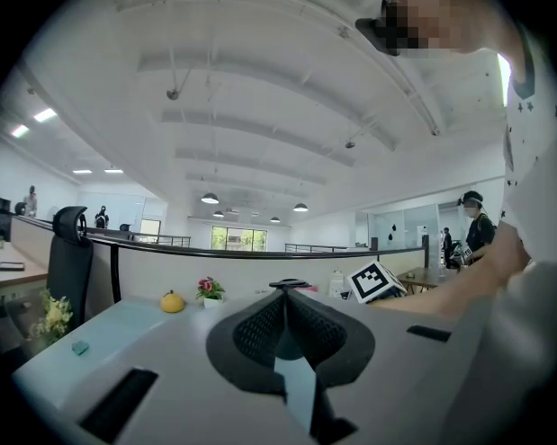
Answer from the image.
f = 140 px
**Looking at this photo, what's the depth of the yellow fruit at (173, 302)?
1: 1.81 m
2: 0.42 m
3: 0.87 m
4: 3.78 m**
2

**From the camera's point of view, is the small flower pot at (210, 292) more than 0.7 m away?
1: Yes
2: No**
2

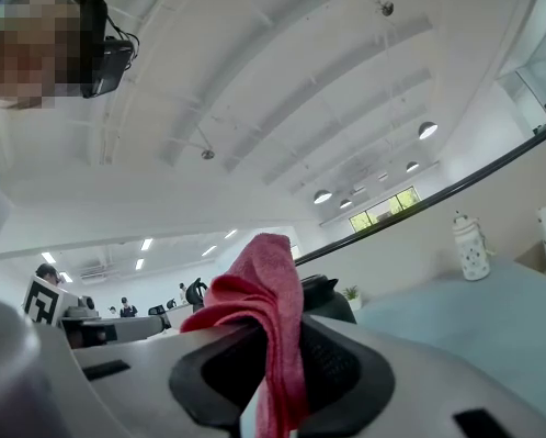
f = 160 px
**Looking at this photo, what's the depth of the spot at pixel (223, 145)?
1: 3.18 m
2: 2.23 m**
1

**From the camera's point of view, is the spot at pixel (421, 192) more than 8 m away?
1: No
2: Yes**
1

